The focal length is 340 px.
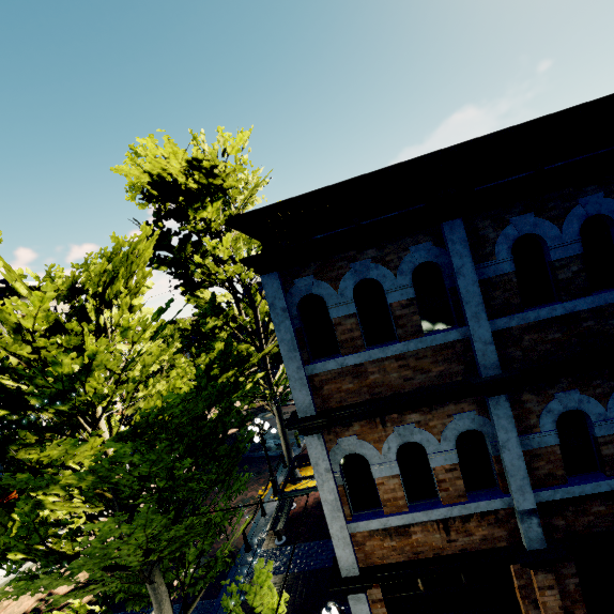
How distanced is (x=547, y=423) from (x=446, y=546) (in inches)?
103

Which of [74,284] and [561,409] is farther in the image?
[74,284]

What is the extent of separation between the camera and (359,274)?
5.60 metres

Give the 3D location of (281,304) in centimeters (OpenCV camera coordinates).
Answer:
(-41, -4, 571)

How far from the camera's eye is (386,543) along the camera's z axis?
5.74 m

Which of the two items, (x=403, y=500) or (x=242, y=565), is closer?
(x=403, y=500)

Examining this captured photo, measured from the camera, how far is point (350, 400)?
575 cm

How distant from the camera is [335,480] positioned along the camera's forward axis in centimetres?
579

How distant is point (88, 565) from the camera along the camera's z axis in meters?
4.80

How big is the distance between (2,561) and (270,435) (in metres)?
20.5

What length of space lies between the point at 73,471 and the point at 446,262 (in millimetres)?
7774

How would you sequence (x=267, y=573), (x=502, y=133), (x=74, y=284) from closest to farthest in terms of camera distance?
1. (x=502, y=133)
2. (x=74, y=284)
3. (x=267, y=573)

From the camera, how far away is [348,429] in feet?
18.9

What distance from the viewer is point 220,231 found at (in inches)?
589

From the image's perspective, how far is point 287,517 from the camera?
12.8 meters

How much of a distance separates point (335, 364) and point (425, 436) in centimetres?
190

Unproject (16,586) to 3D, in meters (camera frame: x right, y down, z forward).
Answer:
(-3.73, 3.60, 4.43)

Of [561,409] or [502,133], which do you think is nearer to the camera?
[502,133]

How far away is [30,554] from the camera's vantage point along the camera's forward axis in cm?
517

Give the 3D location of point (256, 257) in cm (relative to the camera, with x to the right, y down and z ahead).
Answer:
(-81, -79, 553)

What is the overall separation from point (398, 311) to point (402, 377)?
108cm

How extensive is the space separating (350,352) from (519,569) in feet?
14.6

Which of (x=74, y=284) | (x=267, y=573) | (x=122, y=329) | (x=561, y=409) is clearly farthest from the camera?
(x=267, y=573)
